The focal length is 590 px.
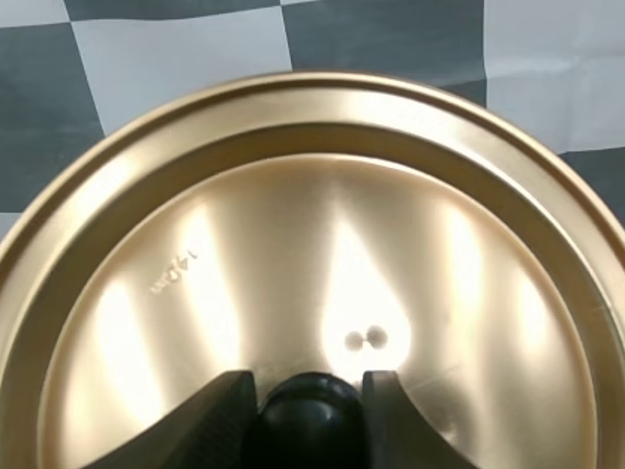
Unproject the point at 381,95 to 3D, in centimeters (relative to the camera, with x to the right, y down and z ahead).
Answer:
(2.0, -3.9, 16.4)

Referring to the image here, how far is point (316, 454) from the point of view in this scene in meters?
0.118

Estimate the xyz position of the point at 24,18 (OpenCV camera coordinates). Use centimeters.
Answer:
(-20.4, -15.4, 43.9)

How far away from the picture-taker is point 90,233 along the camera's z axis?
0.534 ft

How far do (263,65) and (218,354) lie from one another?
1.132 feet

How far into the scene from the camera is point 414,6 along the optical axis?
0.447 metres

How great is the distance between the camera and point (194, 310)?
0.162m

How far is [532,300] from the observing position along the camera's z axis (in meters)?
0.154

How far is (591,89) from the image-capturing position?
48.0cm

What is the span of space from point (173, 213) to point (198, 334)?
1.36 inches

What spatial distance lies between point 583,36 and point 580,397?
0.401 m

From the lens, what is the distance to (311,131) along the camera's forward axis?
0.164 m

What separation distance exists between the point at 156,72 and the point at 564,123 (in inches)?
13.48

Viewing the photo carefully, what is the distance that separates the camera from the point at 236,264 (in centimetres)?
16.4

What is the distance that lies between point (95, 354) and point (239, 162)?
0.215ft

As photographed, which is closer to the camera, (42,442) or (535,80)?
(42,442)

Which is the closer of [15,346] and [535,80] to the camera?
[15,346]

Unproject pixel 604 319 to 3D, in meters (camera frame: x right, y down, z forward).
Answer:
(0.077, 0.022, 0.145)

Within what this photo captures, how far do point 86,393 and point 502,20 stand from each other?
0.419 m

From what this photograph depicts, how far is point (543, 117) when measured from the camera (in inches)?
19.39

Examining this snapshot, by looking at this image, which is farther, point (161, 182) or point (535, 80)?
point (535, 80)
